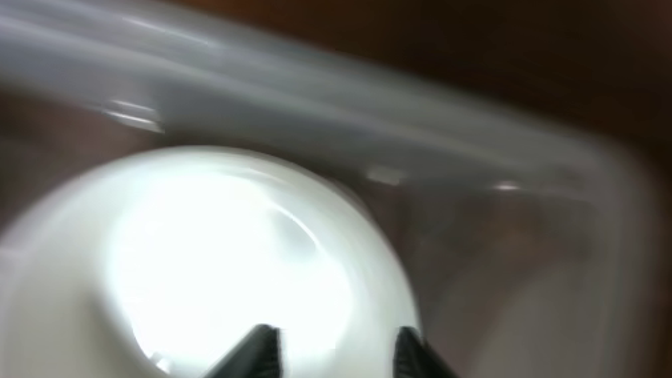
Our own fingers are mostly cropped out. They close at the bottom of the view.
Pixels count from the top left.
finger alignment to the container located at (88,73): left: 0.087 metres / up: 0.050 metres
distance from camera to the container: 0.152 metres
